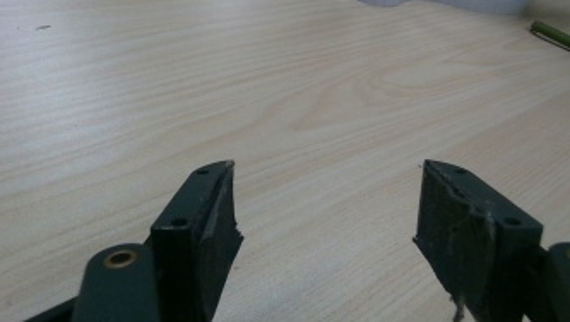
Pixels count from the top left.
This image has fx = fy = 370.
Input: Point (124, 304) is how far from the camera, in centimetres? Roughly is fine. Leave out the unit.
Output: 6
Input: Who is nearer to the camera, point (497, 86) or point (151, 189)?
Output: point (151, 189)
Input: Determine whether point (505, 115) is positioned farther from the camera than point (29, 250). Write 1 for yes and 0 for no.
Output: 1
Input: Q: distance between point (79, 173) and point (124, 304), in centimetres? Roughly is fine. Leave out the unit.
Output: 13
Input: Give me the depth of point (89, 91). Use centimetres. Roughly is fine. Leave out the unit.
Output: 20
